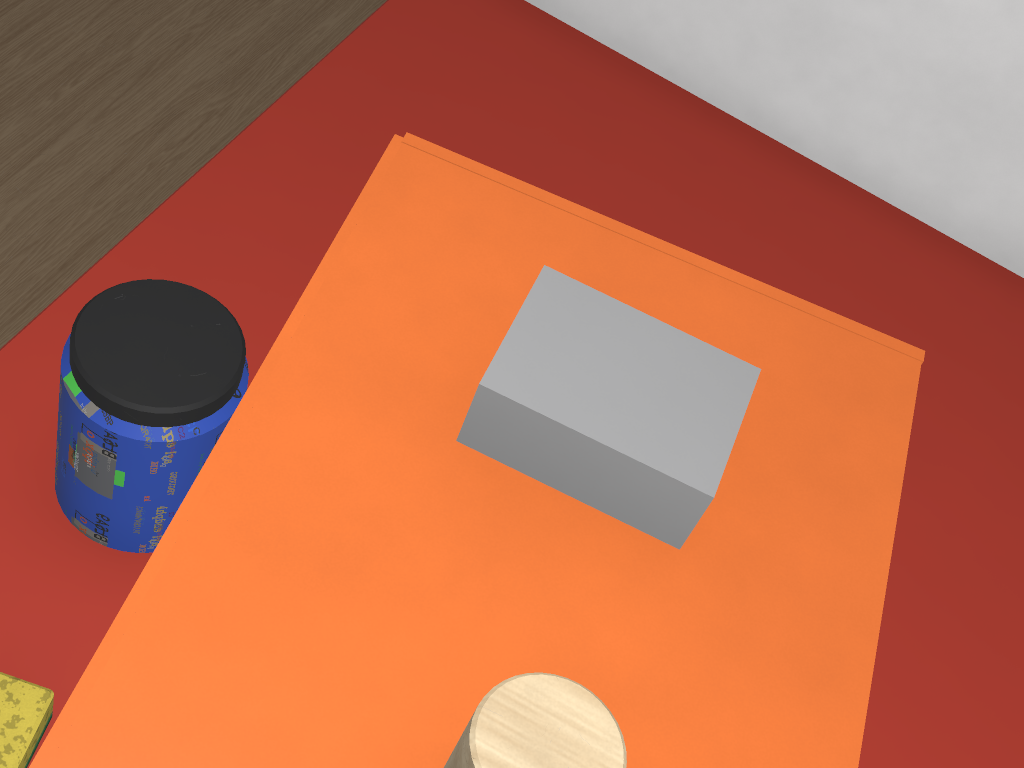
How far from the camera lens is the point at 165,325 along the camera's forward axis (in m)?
0.725

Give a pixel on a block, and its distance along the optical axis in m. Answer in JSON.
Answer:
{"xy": [611, 407], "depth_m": 0.450}

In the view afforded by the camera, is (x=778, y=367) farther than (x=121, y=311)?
No

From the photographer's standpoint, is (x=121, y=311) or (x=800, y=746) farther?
(x=121, y=311)

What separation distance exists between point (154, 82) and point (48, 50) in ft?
0.526

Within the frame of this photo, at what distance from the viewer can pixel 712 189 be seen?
1.093 m

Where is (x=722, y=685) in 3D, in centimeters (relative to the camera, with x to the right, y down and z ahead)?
(6.1, 8.8, 43.5)

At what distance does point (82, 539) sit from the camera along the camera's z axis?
0.785 meters

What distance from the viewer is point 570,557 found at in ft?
1.473

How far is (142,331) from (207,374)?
3.9cm

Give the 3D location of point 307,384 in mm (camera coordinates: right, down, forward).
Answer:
(-63, 0, 463)

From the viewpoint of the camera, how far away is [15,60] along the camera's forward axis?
2.189 m

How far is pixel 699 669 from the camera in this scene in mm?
437

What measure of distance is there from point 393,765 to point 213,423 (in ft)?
1.162

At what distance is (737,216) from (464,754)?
0.769 meters

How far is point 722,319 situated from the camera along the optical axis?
1.734ft

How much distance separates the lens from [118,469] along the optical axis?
725mm

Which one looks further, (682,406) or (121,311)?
(121,311)
